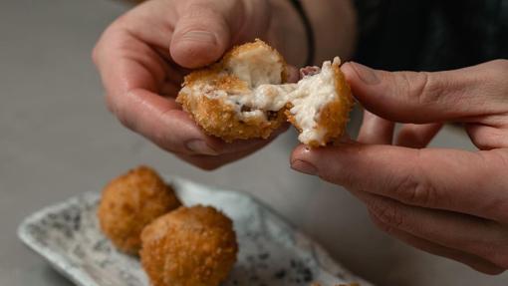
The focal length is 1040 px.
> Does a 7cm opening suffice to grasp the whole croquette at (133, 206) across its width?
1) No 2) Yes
2
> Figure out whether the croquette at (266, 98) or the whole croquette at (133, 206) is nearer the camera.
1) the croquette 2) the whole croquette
1
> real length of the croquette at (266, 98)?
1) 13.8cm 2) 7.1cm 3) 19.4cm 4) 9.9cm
2
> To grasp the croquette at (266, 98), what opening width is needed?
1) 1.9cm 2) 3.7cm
2
